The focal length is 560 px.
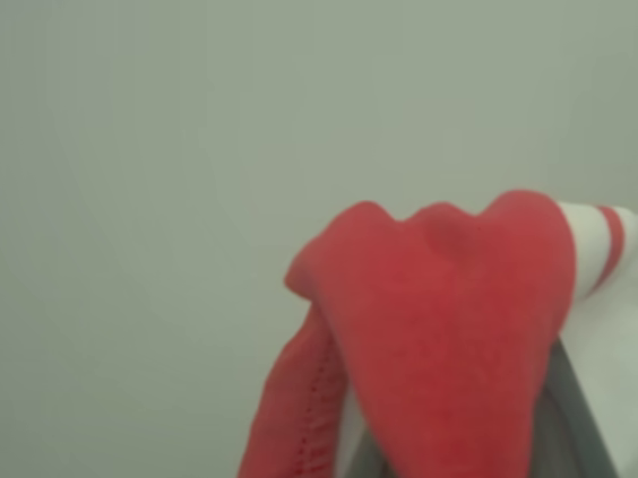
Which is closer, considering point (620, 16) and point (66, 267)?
point (620, 16)

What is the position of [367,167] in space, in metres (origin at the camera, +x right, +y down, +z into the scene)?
(0.054, -0.083, 0.654)

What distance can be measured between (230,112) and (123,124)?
0.105 m

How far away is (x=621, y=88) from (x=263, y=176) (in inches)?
17.12

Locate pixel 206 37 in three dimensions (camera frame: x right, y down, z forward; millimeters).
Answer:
(-114, -210, 621)

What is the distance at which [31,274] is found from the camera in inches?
26.92

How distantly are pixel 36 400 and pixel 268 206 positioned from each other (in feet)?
1.093

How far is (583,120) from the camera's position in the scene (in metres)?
0.614

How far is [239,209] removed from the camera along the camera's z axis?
0.673 m

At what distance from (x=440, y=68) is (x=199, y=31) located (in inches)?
10.02

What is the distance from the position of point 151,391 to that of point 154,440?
0.210 feet

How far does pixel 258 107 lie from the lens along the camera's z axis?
64.0 centimetres

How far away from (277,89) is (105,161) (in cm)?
19.1

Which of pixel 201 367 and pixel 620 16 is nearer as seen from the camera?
pixel 620 16

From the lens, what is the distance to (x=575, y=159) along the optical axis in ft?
2.058

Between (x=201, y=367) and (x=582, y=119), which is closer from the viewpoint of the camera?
(x=582, y=119)

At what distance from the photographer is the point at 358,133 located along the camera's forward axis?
0.644m

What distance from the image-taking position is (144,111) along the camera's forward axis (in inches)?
25.24

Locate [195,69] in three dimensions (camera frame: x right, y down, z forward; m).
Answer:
(-0.126, -0.179, 0.630)

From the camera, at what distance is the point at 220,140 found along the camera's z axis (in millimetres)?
651

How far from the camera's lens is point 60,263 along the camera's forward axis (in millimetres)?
682
